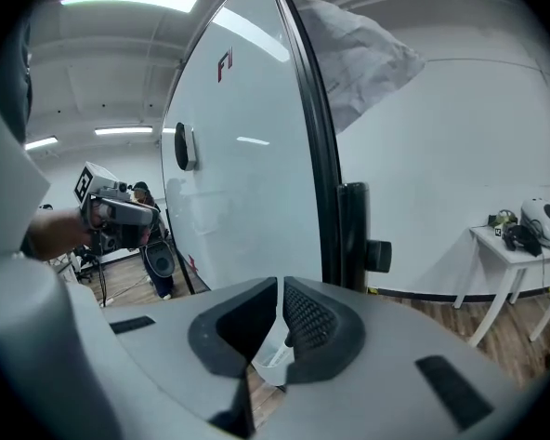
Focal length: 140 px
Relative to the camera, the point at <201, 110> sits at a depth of 24 centimeters.
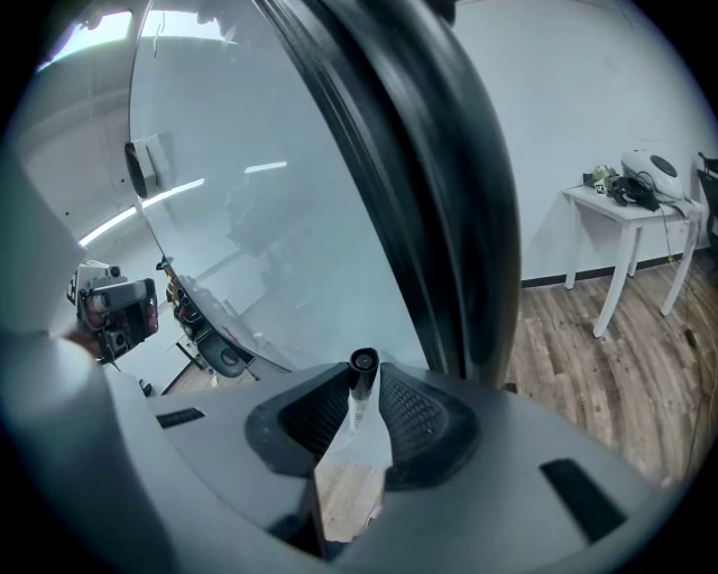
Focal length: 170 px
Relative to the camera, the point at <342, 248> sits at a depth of 8 centimeters.
